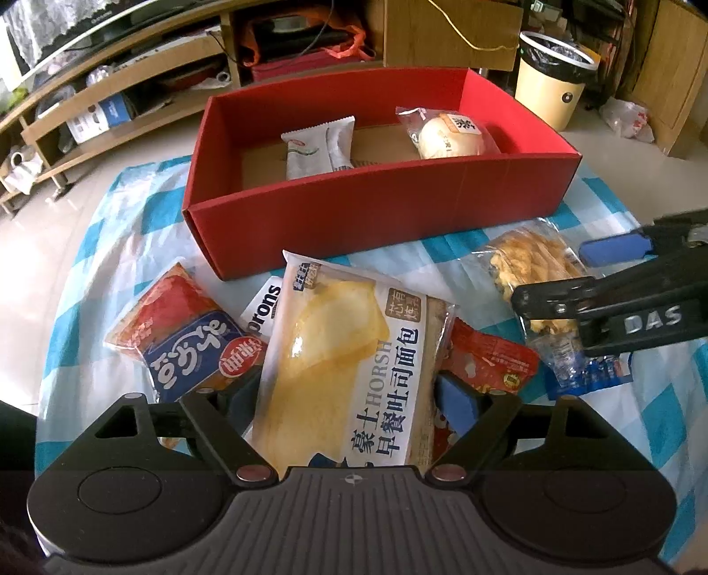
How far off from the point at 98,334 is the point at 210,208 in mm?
139

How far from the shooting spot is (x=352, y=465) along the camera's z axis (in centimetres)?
11.8

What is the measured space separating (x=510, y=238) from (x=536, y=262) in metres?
0.02

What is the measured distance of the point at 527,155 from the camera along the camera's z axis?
0.19 metres

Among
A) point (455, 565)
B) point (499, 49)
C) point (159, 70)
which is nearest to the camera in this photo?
point (455, 565)

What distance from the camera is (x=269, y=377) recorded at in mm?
127

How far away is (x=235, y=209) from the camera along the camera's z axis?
170 millimetres

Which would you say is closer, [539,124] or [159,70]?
[539,124]

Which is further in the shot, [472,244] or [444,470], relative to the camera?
[472,244]

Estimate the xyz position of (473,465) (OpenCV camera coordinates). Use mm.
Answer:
(26, 36, 61)

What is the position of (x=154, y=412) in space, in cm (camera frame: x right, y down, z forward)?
(-5.9, 3.4, 8.1)

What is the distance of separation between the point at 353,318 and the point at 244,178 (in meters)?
0.20

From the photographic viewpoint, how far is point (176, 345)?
157 millimetres

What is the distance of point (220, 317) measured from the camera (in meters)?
0.17

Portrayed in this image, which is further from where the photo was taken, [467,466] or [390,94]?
[390,94]

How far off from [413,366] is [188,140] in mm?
960

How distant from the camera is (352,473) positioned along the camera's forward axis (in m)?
0.06

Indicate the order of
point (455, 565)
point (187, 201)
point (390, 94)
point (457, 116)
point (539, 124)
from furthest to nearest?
point (390, 94)
point (457, 116)
point (539, 124)
point (187, 201)
point (455, 565)

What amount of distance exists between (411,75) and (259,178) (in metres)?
0.19

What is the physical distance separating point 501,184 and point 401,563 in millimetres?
226

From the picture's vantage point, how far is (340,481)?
58mm

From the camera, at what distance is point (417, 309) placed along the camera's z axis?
0.15 meters

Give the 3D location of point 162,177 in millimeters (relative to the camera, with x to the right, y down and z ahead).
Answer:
(-202, -129, 291)
